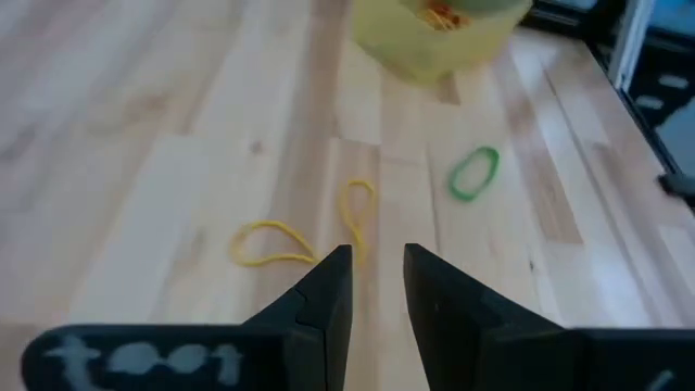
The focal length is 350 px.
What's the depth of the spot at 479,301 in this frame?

It's roughly 6.9 cm from the lens.

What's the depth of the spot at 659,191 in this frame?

It's roughly 35.6 cm from the lens.

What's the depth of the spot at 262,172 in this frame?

It's roughly 26.7 cm from the lens.

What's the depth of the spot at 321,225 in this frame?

It's roughly 25.2 cm from the lens.

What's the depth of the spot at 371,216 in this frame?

It's roughly 26.5 cm from the lens.

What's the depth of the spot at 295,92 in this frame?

It's roughly 32.7 cm from the lens.

